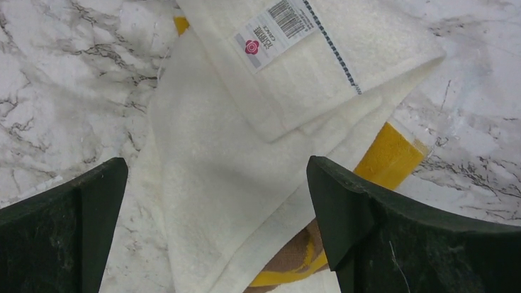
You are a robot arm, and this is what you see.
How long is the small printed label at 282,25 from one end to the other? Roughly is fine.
5 cm
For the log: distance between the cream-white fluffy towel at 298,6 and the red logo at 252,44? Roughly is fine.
4 cm
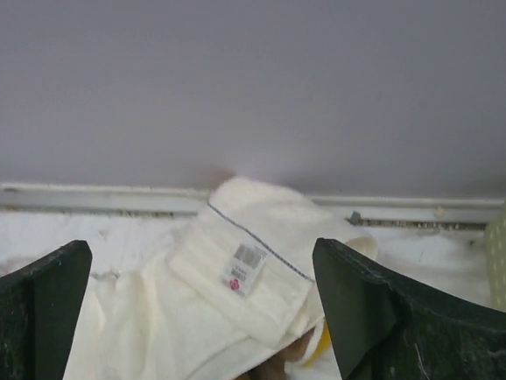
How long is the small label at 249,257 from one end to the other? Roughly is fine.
4 cm
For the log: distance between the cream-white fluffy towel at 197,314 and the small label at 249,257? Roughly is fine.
7 cm
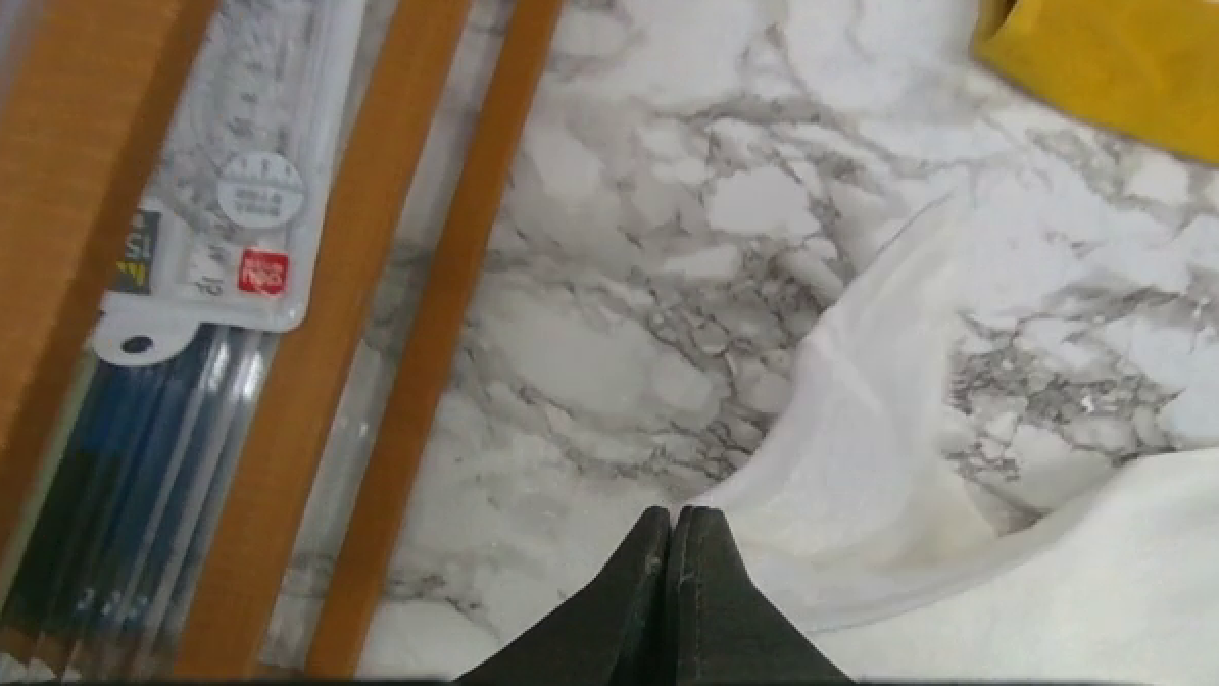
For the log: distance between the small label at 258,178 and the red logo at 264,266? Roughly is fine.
3 cm
